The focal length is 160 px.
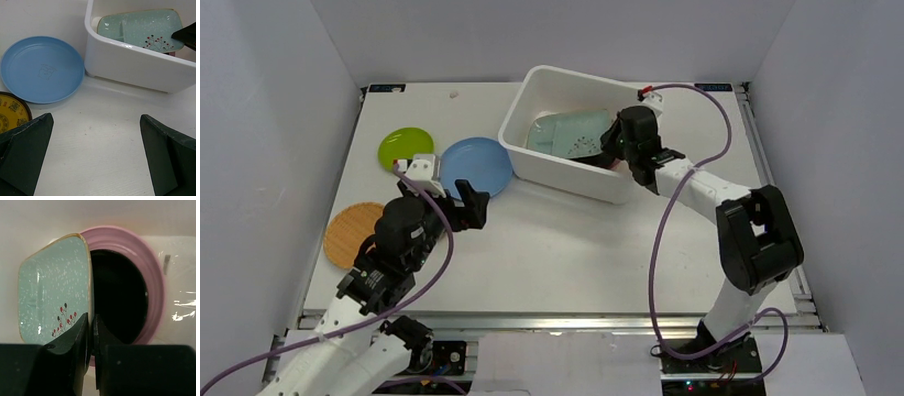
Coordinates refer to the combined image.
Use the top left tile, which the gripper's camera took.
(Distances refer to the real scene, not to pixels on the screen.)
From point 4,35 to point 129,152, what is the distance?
0.45 m

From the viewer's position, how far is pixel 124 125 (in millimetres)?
414

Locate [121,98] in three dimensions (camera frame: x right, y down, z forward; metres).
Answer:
(0.067, 0.002, 0.445)

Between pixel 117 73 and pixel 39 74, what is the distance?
0.20 m

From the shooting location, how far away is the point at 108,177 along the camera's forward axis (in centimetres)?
35.2

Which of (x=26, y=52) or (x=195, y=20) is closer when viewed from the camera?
(x=26, y=52)

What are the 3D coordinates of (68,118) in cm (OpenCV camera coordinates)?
(-7.0, 5.1, 38.7)

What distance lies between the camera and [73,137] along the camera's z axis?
37.0 centimetres

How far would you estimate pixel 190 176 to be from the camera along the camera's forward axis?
0.212ft

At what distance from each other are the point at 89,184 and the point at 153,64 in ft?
0.96

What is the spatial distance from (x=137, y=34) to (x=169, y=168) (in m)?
0.40

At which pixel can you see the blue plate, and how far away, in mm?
(41, 67), 422 mm

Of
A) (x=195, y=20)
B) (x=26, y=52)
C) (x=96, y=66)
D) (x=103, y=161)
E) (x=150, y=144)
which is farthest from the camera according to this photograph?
(x=195, y=20)

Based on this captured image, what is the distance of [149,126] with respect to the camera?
0.394ft

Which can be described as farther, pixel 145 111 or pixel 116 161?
pixel 145 111

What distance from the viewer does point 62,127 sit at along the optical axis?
37.4cm

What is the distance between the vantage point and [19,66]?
0.41 metres

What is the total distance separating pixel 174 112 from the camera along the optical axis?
0.47 metres
